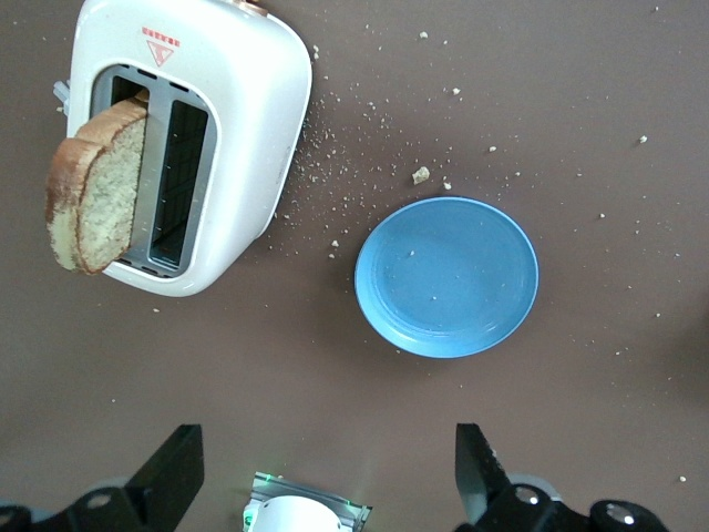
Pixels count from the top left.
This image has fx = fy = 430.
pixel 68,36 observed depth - 16.5 in.
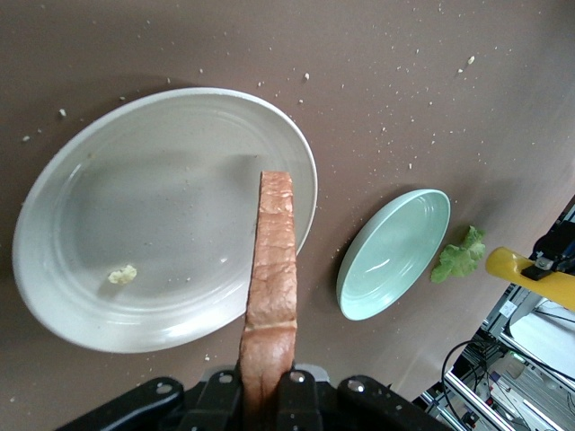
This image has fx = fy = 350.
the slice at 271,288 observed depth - 5.2 in.
